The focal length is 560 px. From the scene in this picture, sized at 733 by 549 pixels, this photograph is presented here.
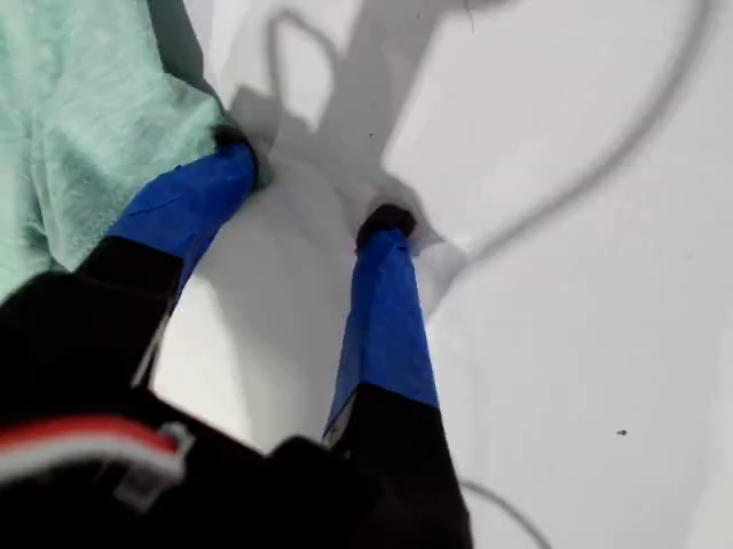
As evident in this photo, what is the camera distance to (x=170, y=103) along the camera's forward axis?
0.167m
